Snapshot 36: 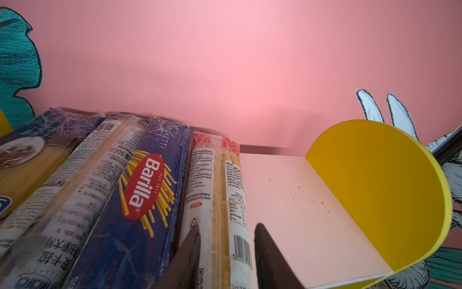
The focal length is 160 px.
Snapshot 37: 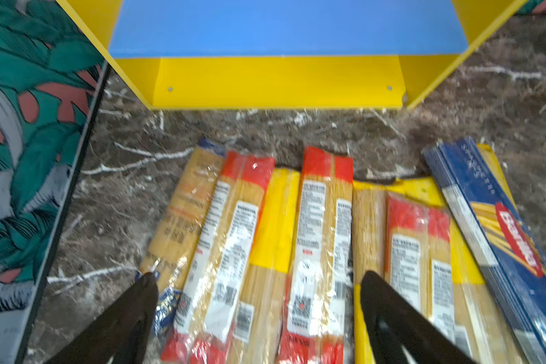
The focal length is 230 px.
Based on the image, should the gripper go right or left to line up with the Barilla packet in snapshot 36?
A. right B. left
B. left
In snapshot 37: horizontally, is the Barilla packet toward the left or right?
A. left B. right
B. right
